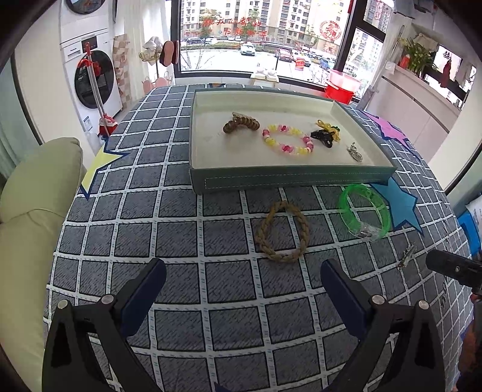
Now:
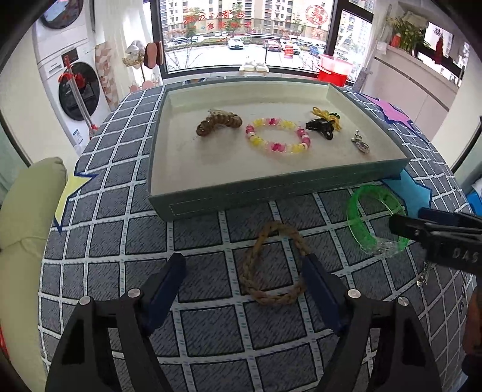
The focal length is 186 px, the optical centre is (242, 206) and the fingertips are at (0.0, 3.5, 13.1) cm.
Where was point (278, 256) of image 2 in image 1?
[284, 226]
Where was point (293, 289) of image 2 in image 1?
[295, 251]
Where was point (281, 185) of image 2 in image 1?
[289, 175]
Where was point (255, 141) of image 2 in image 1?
[269, 142]
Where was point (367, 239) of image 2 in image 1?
[353, 223]
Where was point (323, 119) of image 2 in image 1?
[326, 130]
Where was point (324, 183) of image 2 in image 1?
[322, 178]
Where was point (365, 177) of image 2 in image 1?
[355, 178]
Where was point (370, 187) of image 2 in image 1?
[358, 186]
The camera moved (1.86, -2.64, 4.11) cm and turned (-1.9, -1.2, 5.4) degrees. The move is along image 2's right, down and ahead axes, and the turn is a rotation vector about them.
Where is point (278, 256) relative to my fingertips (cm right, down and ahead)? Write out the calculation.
Match in image 1: (284, 226)
Lens distortion: small
Corrected for the turn = (284, 226) rotated by (1.9, 1.2, -5.4) degrees = (289, 216)
Disparity in y = 216 − 256 = -40 px
Pixels from centre = 216 − 206 = 10 px
Depth = (focal length × move down − pixels from centre × move ahead) ÷ disparity = (186 × (-2.64) − 10 × 4.11) ÷ (-40) = (-491.04 − 41.1) ÷ (-40) = -532.14 ÷ (-40) = 13.3 cm
Right of the camera = (x − centre x) × depth ÷ focal length = (278 − 242) × 13.3 ÷ 186 = 2.6 cm
Down from the camera = (y − centre y) × depth ÷ focal length = (256 − 206) × 13.3 ÷ 186 = 3.6 cm
From the fingertips = (right, down, depth) − fingertips = (2.6, 3.6, 13.3) − (0.0, 3.5, 13.1) = (2.6, 0.1, 0.2) cm
Between the fingers? maybe
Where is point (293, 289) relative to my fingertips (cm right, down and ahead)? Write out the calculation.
Match in image 1: (295, 251)
Lens distortion: too large to triangulate
Depth by eye ≈ 11.4 cm
Right of the camera ≈ 3.4 cm
Down from the camera ≈ 5.6 cm
From the fingertips = (right, down, depth) − fingertips = (3.4, 5.6, 11.4) − (0.0, 3.5, 13.1) = (3.4, 2.1, -1.7) cm
Between the fingers? maybe
